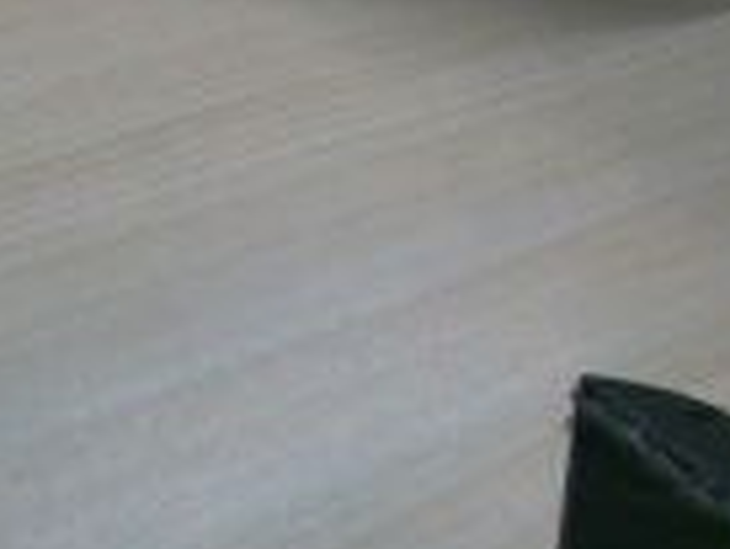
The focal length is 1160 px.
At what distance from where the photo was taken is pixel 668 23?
0.231 m

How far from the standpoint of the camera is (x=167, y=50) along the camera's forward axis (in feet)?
0.623

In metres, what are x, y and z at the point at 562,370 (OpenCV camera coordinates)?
(0.027, 0.014, 0.174)

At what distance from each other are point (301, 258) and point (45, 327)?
0.132ft

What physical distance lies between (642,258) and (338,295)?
0.052 m

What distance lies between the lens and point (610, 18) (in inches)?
8.96

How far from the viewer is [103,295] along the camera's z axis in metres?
0.158

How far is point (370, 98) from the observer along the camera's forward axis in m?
0.196

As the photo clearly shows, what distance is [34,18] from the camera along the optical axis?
186 mm

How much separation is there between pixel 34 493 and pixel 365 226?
6.8cm

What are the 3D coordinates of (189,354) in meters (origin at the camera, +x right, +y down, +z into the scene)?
(-0.024, 0.011, 0.156)

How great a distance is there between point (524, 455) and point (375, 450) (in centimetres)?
2.1

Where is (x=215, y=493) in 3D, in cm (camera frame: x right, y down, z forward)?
(-1.9, 2.8, 14.5)

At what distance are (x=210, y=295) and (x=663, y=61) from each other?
0.339 ft

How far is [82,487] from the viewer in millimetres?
140

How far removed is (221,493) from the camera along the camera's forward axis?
0.477 feet

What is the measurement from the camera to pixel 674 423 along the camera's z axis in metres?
0.083

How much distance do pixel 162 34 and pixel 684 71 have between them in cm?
9.4
